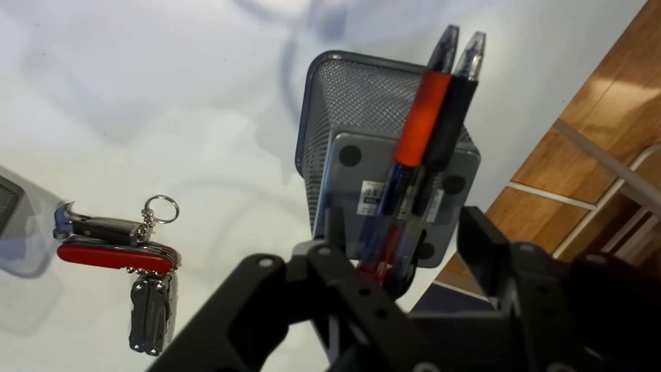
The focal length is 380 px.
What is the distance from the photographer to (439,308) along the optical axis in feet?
3.92

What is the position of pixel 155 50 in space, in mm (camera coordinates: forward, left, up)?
(248, 117, 90)

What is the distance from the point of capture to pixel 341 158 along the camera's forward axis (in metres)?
0.17

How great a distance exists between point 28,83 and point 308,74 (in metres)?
0.19

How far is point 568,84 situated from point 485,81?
0.191ft

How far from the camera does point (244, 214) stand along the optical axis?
0.31 metres

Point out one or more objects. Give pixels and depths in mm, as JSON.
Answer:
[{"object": "red pen", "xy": [423, 119], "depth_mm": 148}, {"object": "upturned holder", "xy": [356, 177], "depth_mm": 170}]

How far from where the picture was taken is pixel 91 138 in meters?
0.28

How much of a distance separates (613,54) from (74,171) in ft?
3.89

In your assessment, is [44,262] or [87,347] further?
[87,347]

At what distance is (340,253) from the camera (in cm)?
12.2

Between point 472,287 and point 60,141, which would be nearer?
point 60,141

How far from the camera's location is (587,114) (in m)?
1.05

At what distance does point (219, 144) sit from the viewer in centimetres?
28.1

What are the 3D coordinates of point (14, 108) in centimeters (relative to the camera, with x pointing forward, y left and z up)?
(26.7, 22.4, 5.7)

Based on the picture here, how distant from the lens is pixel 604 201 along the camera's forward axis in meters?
1.17

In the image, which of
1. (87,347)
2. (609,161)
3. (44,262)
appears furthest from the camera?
(609,161)

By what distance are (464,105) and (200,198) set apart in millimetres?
227
